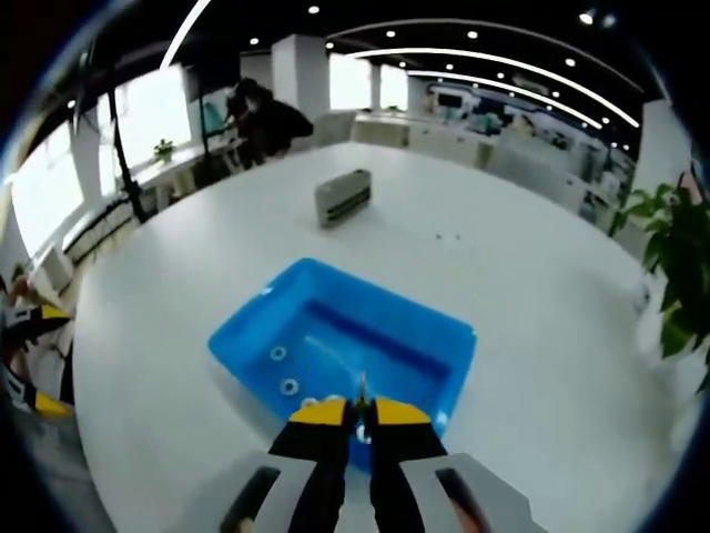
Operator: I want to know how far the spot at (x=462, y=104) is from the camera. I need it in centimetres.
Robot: 349.6cm or so.
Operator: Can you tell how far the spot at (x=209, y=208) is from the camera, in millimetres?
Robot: Close to 457mm.
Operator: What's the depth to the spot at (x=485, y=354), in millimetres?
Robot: It's about 197mm away.
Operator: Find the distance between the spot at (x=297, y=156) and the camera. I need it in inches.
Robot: 30.2in or so.
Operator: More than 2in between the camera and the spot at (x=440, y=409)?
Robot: yes
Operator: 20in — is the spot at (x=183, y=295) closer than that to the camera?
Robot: yes
